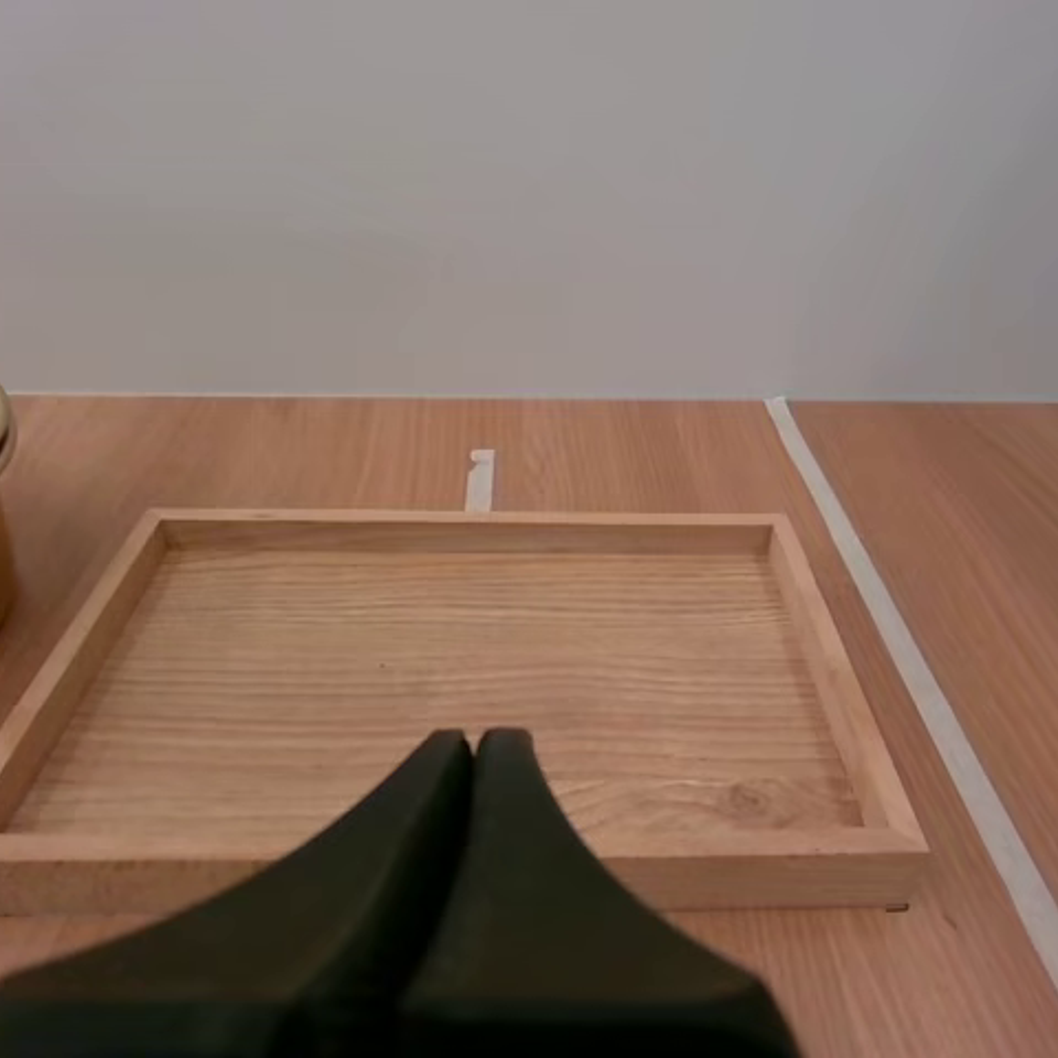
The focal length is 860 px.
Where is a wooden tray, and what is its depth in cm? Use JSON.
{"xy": [256, 660], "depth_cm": 29.9}
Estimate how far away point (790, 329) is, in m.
0.470
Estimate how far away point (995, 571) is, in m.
0.368
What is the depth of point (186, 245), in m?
0.428
